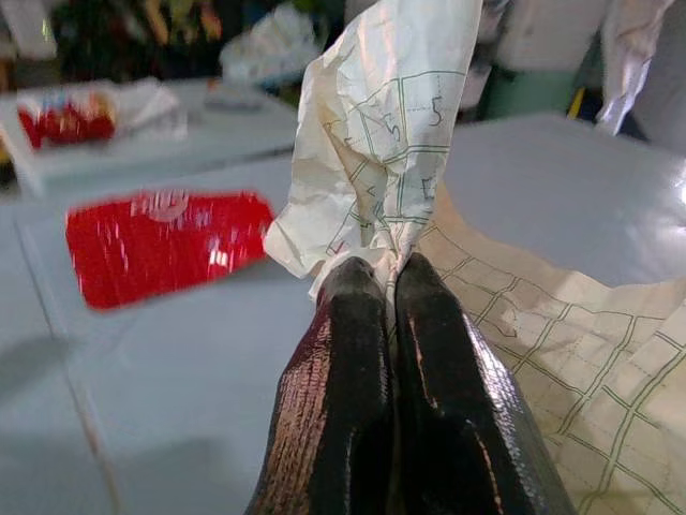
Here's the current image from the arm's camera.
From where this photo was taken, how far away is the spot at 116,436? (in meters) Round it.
0.17 metres.

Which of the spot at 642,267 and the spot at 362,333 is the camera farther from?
The spot at 642,267.

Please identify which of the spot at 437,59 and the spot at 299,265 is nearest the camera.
The spot at 437,59.

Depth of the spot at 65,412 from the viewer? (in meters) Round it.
0.18 metres.

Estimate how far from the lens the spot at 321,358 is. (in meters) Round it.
0.06 metres.

